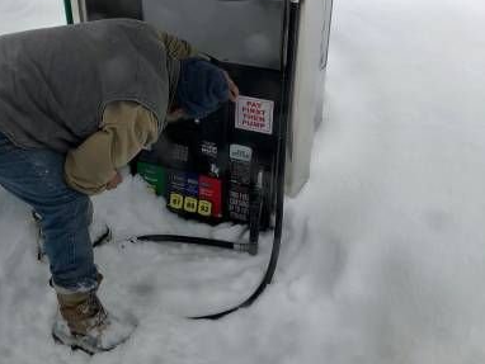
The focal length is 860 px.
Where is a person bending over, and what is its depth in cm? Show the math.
Location: (73, 133)
Opposite edges: (55, 336), (90, 22)
Span in pixels = √((90 − 55)² + (336 − 22)²) = 316 px
True span ≈ 101.4 cm
Depth = focal length × true span / span in pixels = 860 × 101.4 / 316 = 276.0 cm
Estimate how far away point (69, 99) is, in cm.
269.1
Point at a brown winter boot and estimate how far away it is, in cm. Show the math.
Location: (86, 322)
Opposite edges: (57, 301), (121, 343)
Span in pixels = √((121 − 57)² + (343 − 301)²) = 77 px
True span ≈ 27.0 cm
Depth = focal length × true span / span in pixels = 860 × 27.0 / 77 = 301.6 cm
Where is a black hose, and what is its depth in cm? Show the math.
Location: (191, 241)
Opposite edges: (136, 237), (245, 245)
Span in pixels = √((245 − 136)² + (245 − 237)²) = 109 px
True span ≈ 42.9 cm
Depth = focal length × true span / span in pixels = 860 × 42.9 / 109 = 338.5 cm
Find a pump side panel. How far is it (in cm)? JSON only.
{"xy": [310, 67], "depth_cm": 299.5}
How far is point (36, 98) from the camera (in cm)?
269.0
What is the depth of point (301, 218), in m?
3.29
